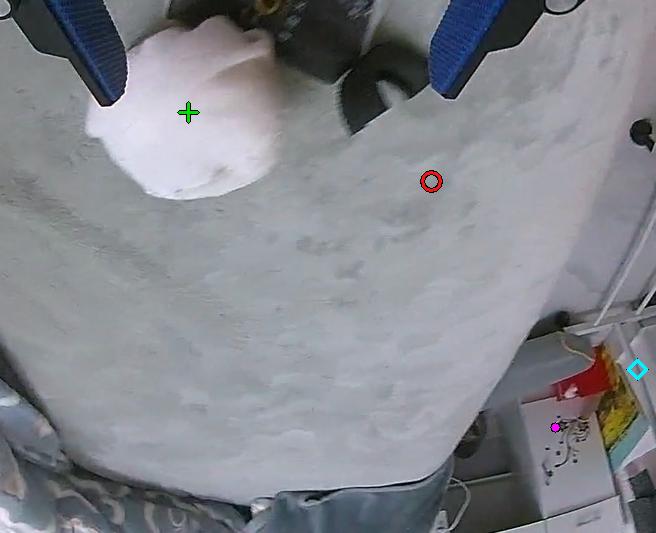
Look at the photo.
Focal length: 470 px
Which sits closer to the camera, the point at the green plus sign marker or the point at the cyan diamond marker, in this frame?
The point at the green plus sign marker.
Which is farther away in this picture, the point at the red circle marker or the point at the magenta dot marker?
The point at the magenta dot marker.
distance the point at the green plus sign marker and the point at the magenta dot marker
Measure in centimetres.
170.0 cm.
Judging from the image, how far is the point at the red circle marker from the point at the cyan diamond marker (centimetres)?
130.7 cm.
